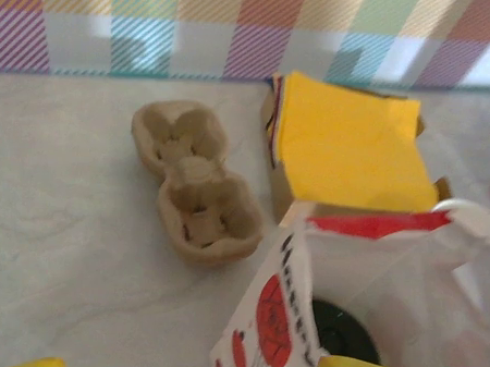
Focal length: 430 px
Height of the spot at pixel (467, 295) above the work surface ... 0.209 meters
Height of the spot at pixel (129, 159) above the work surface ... 0.000 meters
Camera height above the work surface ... 0.421 meters
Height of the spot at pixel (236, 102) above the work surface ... 0.000 meters
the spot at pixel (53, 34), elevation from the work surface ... 0.047 meters
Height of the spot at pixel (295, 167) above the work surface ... 0.036 meters
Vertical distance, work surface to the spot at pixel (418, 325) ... 0.156 meters
